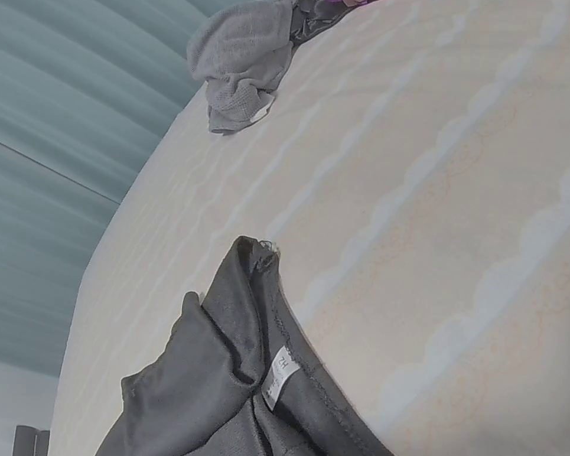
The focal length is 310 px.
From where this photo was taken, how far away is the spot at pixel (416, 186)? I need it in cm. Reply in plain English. In this image, the depth of the spot at pixel (416, 186) is roughly 15.6 cm.
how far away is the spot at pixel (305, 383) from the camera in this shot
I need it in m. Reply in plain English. Relative to the camera, the spot at pixel (305, 383) sits at a depth of 0.136 m.
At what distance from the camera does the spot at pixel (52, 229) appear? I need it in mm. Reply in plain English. From the viewpoint of this photo, the spot at pixel (52, 229) is 1546 mm away.
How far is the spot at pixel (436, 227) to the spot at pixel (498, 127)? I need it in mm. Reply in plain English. The actual distance between the spot at pixel (436, 227) and the spot at pixel (498, 127) is close to 65 mm.
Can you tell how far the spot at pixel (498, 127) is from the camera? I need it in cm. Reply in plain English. Relative to the camera, the spot at pixel (498, 127) sits at a depth of 13.7 cm.
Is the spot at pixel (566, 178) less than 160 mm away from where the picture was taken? Yes
